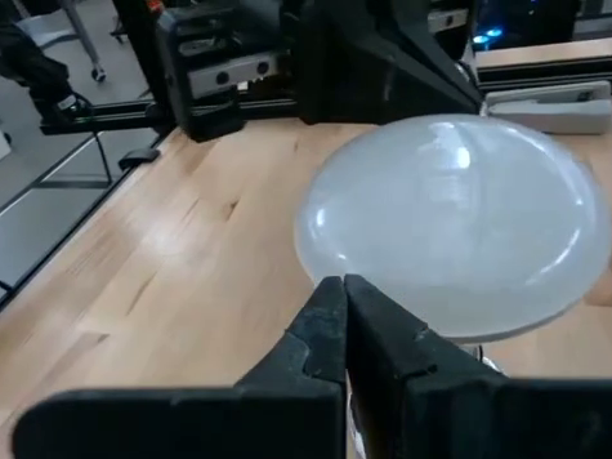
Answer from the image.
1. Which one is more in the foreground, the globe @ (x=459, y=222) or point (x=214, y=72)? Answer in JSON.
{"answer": "globe @ (x=459, y=222)"}
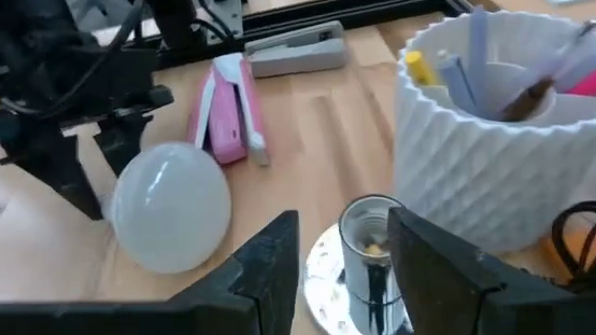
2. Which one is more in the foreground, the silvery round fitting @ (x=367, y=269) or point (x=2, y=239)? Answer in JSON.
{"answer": "silvery round fitting @ (x=367, y=269)"}
